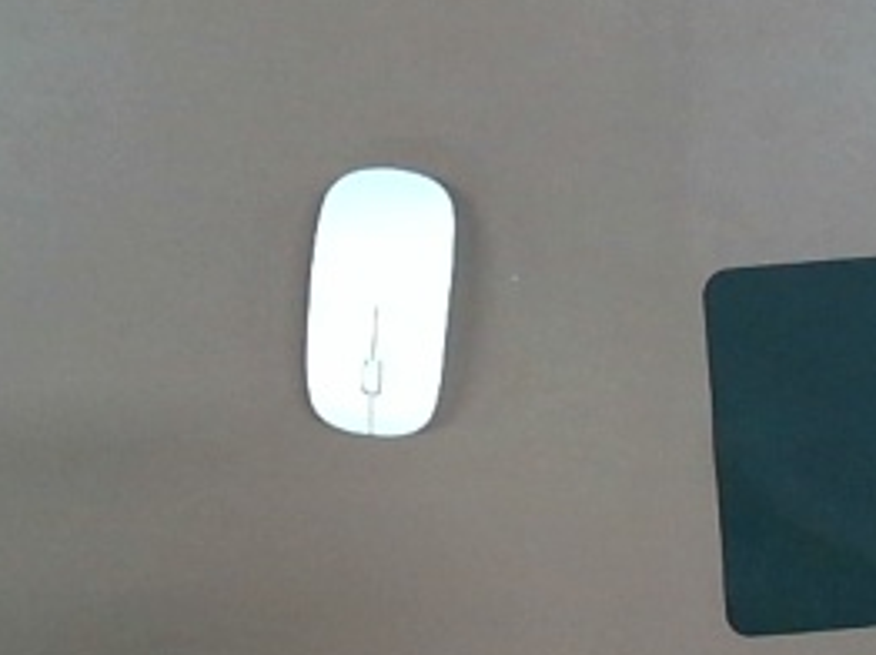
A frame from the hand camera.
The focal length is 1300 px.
Measured from the camera, the white mouse is 53.8cm away.
In real life, the white mouse is about 11.1cm long.
The physical width of the white mouse comes out to 5.6cm.
